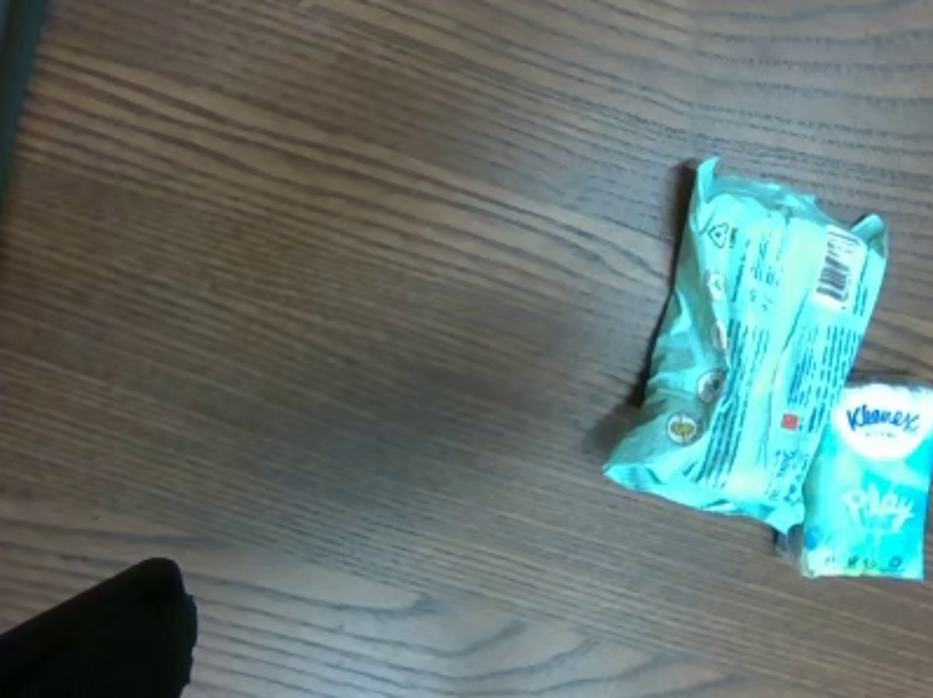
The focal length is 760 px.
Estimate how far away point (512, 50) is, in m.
0.275
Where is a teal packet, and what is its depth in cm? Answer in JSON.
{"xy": [777, 268], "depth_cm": 26.9}
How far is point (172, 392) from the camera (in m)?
0.284
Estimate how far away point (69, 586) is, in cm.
29.2
